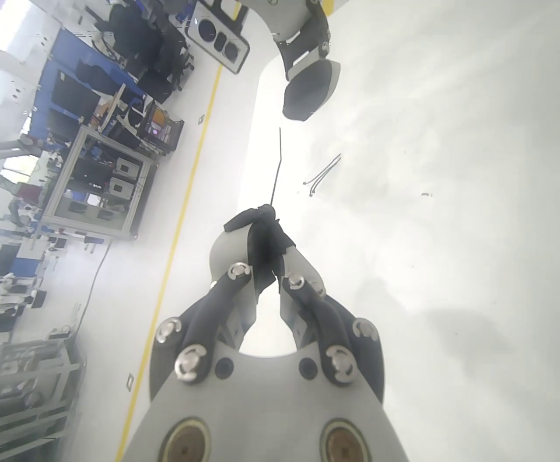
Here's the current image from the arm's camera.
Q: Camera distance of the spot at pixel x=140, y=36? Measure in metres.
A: Around 3.0 metres.
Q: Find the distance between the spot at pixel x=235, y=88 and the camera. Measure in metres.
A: Around 2.2 metres.
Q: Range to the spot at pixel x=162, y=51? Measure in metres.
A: Around 3.2 metres.
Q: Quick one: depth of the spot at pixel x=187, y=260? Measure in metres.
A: Around 1.8 metres.
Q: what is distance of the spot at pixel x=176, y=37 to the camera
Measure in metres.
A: Around 3.3 metres.
